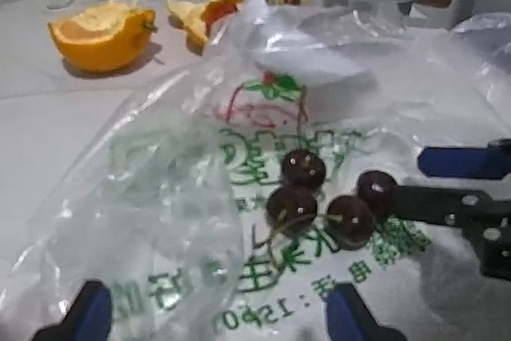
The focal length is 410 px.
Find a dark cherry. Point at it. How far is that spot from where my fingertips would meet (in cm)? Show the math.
Where the fingertips would meet: at (215, 293), depth ≈ 13.1 cm
Dark cherry: at (350, 221), depth ≈ 20.5 cm
Forward = object depth - fingertip depth = 20.5 - 13.1 = 7.4 cm
Right of the fingertips ≈ 7.0 cm
Down from the fingertips ≈ -1.7 cm
Total distance = √(forward² + right² + down²) = √(7.4² + 7.0² + (-1.7)²) = 10.3 cm
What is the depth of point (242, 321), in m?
0.189
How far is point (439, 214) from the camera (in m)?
0.173
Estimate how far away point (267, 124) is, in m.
0.245
